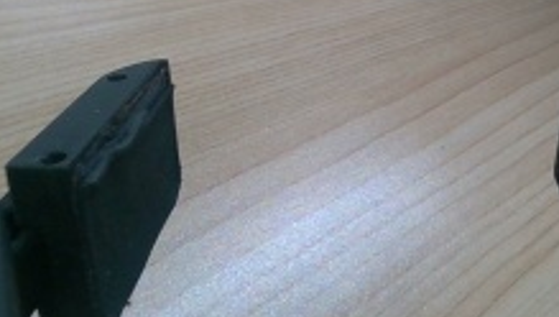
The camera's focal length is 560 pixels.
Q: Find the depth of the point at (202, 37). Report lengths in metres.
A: roughly 0.205 m
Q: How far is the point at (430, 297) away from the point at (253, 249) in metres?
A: roughly 0.052 m
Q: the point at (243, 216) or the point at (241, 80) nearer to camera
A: the point at (243, 216)
